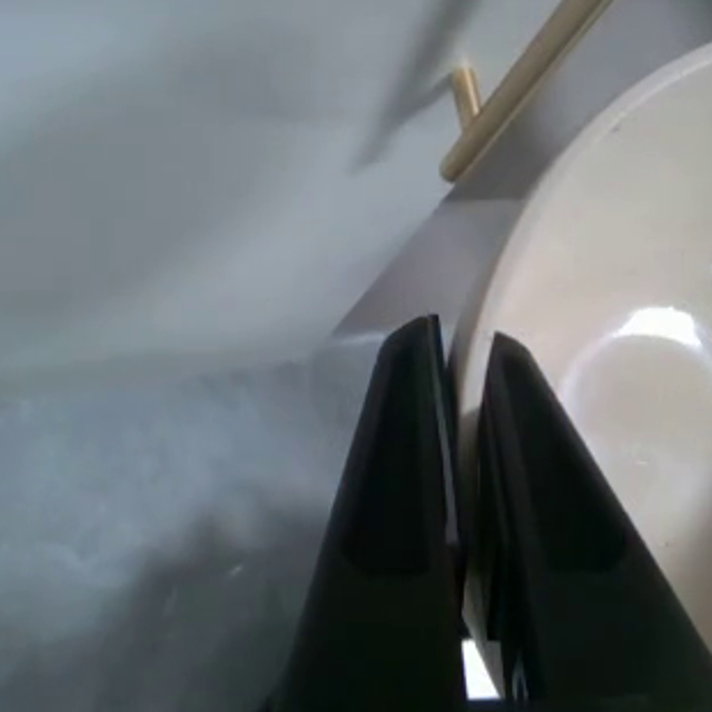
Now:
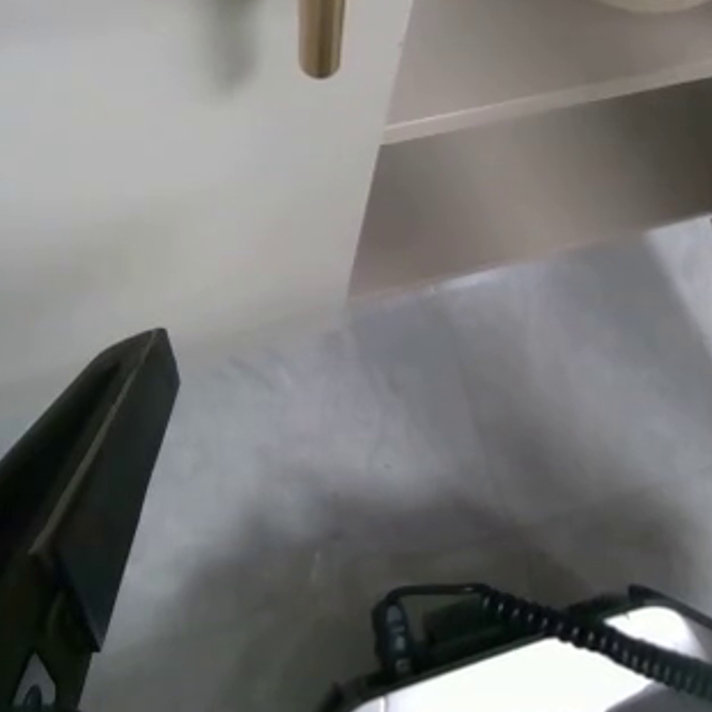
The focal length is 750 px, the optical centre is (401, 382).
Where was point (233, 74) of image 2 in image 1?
[367, 160]
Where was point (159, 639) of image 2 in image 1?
[101, 633]
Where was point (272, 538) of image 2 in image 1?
[219, 546]
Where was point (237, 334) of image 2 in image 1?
[230, 354]
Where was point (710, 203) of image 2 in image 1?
hidden
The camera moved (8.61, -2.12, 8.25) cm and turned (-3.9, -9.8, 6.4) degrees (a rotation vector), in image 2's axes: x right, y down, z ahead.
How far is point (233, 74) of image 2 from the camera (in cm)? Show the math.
In image 1: (367, 160)
Lens distortion: small
With the camera's turn undone = (367, 160) rotated by (3.9, 9.8, -6.4) degrees = (468, 100)
Disparity in x = 468 - 233 = 235 px
Pixels from centre = 468 - 401 = 67 px
Depth = (focal length * move right - pixels from centre * move ahead) / disparity = (750 * 8.61 - 67 * 8.25) / 235 = (6457.5 - 552.75) / 235 = 5904.75 / 235 = 25.1 cm
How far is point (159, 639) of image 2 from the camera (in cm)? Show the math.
In image 1: (101, 633)
Lens distortion: small
With the camera's turn undone = (101, 633) rotated by (3.9, 9.8, -6.4) degrees = (270, 590)
Disparity in x = 270 - 159 = 111 px
Pixels from centre = 270 - 401 = -131 px
Depth = (focal length * move right - pixels from centre * move ahead) / disparity = (750 * 8.61 - (-131) * 8.25) / 111 = (6457.5 - (-1080.75)) / 111 = 7538.25 / 111 = 67.9 cm
